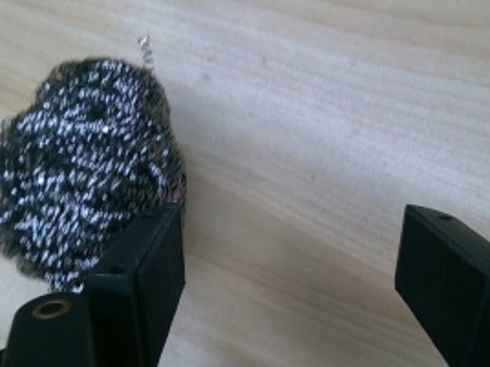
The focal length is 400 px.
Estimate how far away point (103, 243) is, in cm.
9.9
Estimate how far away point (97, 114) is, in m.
0.102
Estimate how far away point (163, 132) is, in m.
0.109
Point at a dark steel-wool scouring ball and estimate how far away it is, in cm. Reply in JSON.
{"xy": [88, 163], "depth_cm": 10.0}
